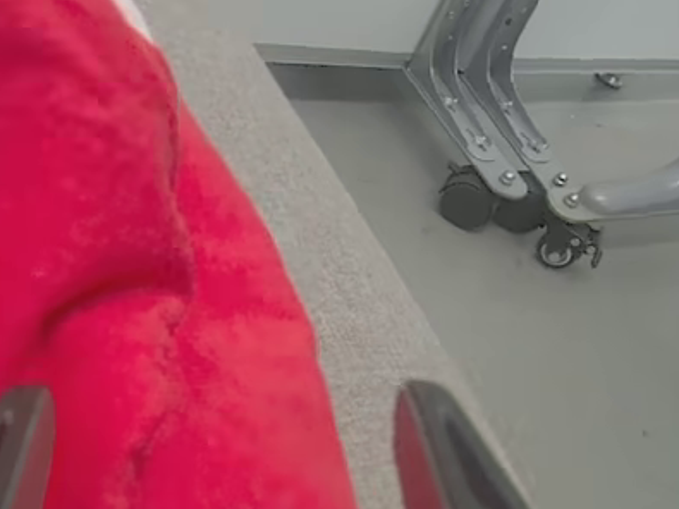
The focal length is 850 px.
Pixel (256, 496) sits 13.6 centimeters from the camera.
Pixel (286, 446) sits 14.6 centimeters from the camera.
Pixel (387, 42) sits 92.7 centimeters from the camera.
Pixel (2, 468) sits 8.4 centimeters from the camera.
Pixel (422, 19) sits 92.6 centimeters from the camera.
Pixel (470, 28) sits 94.2 centimeters from the camera.
